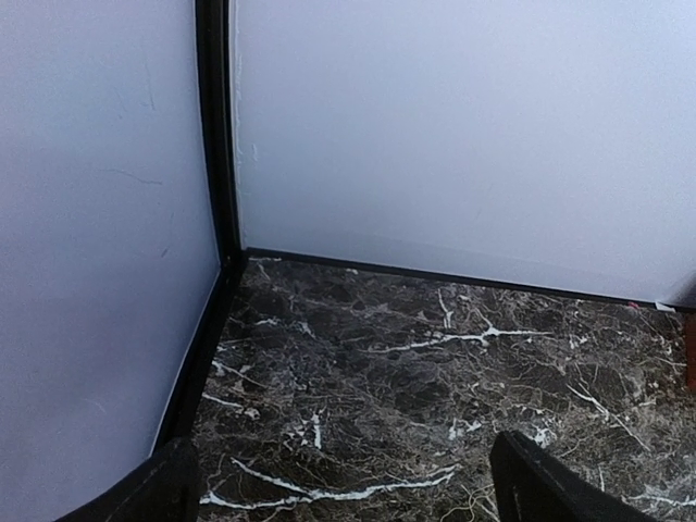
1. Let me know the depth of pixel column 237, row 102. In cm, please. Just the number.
42.3
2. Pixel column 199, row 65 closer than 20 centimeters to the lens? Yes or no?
no
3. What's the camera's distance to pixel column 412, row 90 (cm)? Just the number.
39.6
